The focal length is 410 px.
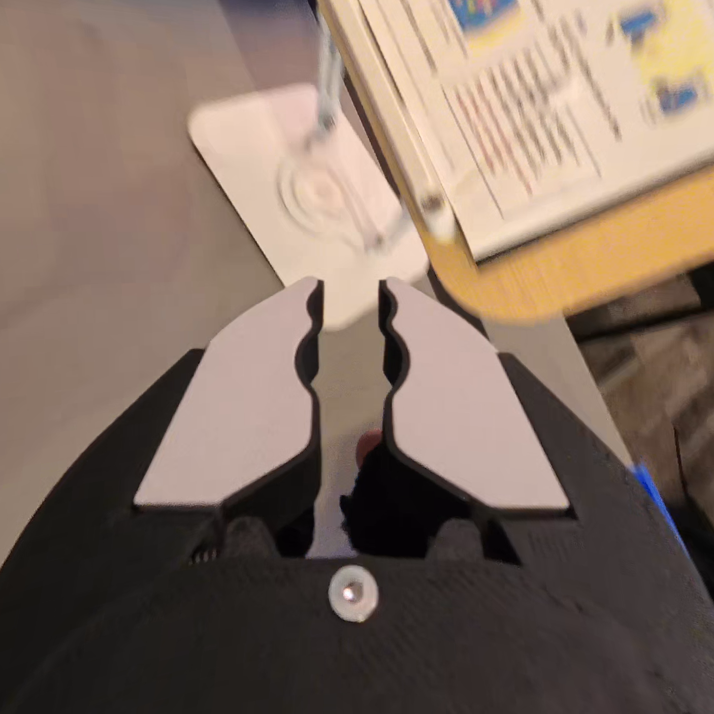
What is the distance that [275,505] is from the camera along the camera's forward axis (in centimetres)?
7.3

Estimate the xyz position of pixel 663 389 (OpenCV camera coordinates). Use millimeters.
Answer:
(1753, 167, 2388)

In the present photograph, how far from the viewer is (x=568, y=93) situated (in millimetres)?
198

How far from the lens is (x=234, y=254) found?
335 millimetres

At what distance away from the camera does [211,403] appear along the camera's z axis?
8.2 centimetres

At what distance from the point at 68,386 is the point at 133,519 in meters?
0.255

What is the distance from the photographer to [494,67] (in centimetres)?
20.4

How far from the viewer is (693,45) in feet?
0.597

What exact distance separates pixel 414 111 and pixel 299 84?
25.6cm

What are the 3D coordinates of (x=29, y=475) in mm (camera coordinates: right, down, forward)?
(-195, 68, 253)

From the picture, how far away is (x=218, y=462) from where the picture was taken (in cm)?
7.2

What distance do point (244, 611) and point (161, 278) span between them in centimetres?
30.1

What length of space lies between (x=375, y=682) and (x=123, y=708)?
0.083 ft

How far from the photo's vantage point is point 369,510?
34.6cm

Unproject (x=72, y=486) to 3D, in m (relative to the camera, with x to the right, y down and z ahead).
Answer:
(-0.045, 0.020, 0.068)

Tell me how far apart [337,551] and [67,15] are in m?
0.481

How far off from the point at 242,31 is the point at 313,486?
475 mm

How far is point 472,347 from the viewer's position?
97mm
